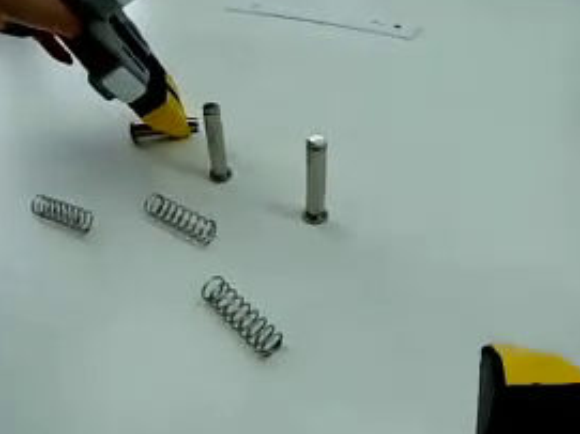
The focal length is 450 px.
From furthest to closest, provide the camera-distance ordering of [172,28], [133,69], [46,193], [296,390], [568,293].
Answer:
[172,28] > [46,193] > [133,69] > [568,293] > [296,390]

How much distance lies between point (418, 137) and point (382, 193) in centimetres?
8.0

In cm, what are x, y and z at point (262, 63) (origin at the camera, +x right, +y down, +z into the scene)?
(-2.9, -16.9, 47.6)

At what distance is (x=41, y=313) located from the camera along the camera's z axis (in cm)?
23.0

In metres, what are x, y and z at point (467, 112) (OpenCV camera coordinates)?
(0.165, -0.090, 0.384)

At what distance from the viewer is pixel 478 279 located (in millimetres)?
247

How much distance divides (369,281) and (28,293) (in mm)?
201

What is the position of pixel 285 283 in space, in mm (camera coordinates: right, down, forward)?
(-2, 37, 252)

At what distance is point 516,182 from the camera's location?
30.8cm

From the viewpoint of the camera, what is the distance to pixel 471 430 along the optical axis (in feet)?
0.594

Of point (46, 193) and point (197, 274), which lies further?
point (46, 193)

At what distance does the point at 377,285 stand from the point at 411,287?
0.020 metres

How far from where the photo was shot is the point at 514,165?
0.324m

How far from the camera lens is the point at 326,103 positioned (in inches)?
15.77

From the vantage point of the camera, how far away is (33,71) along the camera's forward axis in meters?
0.499

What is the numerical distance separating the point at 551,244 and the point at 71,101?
0.456m

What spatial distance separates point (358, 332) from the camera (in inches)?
8.92

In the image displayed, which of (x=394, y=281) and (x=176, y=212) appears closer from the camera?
(x=394, y=281)

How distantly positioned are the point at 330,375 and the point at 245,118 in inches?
9.72

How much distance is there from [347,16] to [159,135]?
364mm

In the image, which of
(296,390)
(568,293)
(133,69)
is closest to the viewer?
(296,390)

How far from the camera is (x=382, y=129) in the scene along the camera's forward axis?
0.367m
